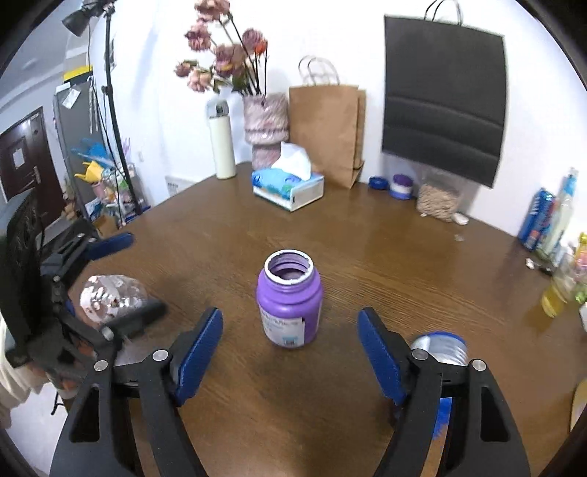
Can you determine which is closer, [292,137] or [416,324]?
[416,324]

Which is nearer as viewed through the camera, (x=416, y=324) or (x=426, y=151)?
(x=416, y=324)

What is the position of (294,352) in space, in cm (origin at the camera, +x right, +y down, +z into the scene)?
(0.4, 11.2, 22.6)

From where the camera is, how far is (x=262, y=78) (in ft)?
1.69

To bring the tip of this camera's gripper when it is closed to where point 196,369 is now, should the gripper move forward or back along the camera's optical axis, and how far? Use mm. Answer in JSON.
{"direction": "back", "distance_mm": 56}

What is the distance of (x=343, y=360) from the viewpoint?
0.21 m

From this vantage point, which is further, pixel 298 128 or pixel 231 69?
pixel 298 128

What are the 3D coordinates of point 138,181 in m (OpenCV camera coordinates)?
(-1.229, -0.550, 1.464)

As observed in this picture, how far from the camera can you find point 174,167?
1.09m

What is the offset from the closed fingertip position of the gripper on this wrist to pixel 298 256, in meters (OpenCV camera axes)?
(0.006, -0.030, 0.073)

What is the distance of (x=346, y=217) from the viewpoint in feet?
1.43

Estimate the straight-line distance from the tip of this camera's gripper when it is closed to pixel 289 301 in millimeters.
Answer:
52

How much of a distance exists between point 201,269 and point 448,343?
337mm

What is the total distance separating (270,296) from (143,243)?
354 millimetres

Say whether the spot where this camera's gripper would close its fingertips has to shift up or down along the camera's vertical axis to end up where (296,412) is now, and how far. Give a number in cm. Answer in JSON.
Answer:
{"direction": "down", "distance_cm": 11.8}

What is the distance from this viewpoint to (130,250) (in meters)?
0.38

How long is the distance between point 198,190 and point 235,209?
0.611 ft

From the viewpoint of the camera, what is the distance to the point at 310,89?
47.0 cm

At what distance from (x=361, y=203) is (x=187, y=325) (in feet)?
1.37

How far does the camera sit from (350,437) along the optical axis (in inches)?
5.82

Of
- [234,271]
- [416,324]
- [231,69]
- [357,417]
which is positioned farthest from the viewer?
[231,69]

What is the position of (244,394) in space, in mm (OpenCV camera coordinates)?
(-46, 145, 187)

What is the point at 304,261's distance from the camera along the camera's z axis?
0.657 ft

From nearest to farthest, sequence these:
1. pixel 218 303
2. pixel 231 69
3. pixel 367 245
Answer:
pixel 218 303 → pixel 367 245 → pixel 231 69

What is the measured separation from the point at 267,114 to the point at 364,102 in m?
0.25

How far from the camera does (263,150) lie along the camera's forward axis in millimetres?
594

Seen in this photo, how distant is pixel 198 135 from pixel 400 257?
0.94 meters
